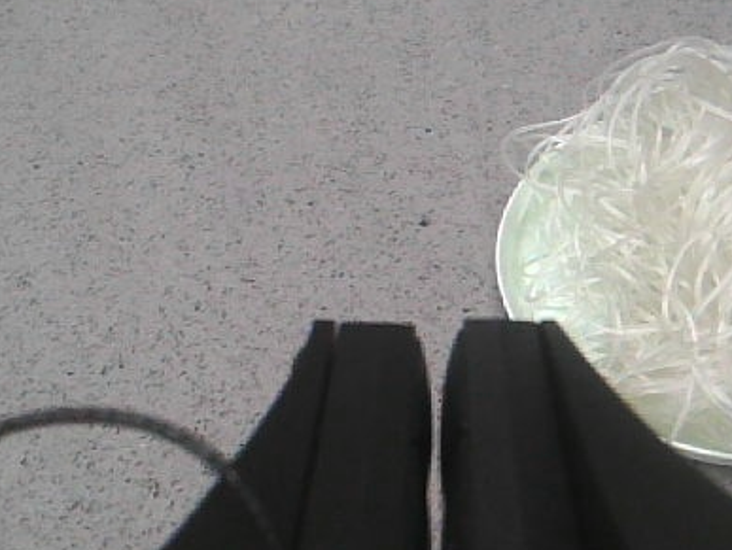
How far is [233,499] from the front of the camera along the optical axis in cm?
8.2

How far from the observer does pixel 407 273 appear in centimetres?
40.6

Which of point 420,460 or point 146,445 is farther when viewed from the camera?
point 146,445

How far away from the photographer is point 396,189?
0.441 meters

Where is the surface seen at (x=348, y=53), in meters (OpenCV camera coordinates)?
(-0.010, -0.126, 0.522)

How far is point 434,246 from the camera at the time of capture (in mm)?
414

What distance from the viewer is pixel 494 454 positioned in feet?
0.297

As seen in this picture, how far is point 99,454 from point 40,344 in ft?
0.221

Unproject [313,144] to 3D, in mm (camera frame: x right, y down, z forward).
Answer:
(-27, -67, 473)

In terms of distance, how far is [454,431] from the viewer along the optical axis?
9.9cm

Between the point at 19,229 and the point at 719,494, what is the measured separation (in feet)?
1.437

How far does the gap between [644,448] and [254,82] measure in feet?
1.505

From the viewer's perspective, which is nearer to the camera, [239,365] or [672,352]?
[672,352]

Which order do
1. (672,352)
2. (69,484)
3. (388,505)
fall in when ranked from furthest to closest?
(69,484), (672,352), (388,505)

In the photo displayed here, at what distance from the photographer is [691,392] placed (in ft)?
0.977

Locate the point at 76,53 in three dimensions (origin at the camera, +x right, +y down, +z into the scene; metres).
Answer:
(-0.173, -0.133, 0.563)

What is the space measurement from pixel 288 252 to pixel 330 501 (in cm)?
34.5

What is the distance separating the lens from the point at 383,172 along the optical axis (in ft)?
1.479

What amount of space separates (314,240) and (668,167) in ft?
0.552

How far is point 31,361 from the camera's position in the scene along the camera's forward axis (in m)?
0.409

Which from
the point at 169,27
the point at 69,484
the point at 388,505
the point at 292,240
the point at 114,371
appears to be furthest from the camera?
the point at 169,27

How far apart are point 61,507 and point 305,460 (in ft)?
0.982

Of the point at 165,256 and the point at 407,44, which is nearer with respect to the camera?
the point at 165,256
